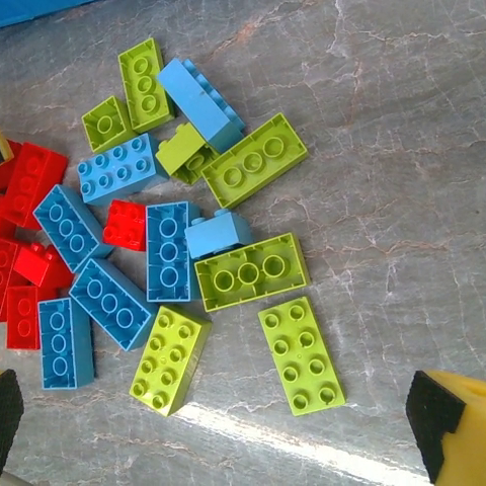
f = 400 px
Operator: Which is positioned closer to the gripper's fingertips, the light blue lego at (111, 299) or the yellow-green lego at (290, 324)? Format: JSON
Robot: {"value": "yellow-green lego"}
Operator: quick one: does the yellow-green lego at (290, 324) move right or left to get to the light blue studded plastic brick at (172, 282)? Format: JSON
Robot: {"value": "left"}
